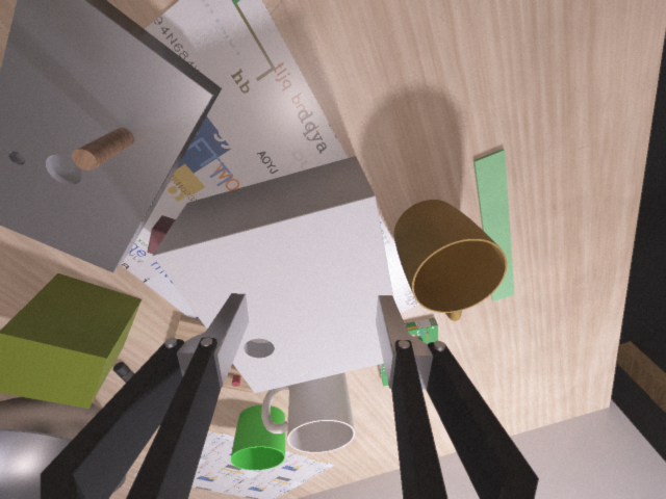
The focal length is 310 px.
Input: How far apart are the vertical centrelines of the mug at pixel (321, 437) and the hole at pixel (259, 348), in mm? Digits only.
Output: 156
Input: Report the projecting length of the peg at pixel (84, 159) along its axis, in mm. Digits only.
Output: 47
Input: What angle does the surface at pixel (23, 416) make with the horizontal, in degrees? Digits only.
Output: 70
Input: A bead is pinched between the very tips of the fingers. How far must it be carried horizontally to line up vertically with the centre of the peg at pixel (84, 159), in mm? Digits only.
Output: 138
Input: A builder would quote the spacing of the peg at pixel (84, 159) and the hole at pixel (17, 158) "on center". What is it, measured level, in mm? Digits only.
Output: 74
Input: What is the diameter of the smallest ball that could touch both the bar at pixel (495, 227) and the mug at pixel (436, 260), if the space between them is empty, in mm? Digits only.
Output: 21
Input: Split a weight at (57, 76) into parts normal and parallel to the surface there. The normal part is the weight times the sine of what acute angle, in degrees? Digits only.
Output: 90
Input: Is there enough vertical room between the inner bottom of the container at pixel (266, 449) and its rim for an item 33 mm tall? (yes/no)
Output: Yes
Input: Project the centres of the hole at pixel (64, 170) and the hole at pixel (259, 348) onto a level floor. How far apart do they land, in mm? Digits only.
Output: 187
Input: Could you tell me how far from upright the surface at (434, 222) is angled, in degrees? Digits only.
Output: 3
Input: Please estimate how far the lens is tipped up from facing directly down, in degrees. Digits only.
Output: 35
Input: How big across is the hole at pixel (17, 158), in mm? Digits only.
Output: 9
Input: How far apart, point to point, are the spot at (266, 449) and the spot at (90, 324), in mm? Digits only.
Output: 329
